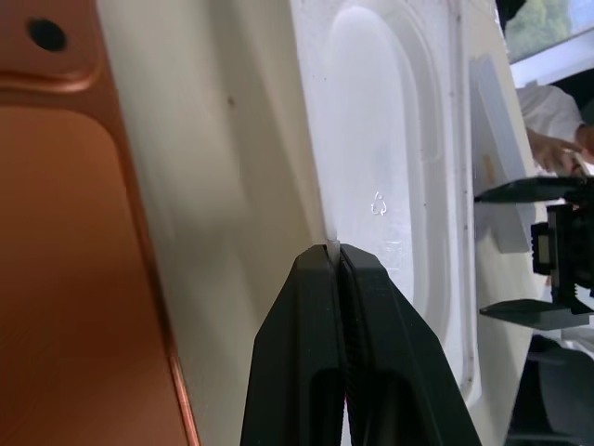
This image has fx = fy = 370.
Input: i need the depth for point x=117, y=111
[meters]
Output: ~0.088 meters
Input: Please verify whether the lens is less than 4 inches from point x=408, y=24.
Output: Nope
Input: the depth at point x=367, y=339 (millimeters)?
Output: ~62 millimeters
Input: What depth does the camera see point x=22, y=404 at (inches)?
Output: ~2.6 inches
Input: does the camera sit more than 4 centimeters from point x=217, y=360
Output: Yep
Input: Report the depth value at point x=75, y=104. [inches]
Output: ~3.1 inches
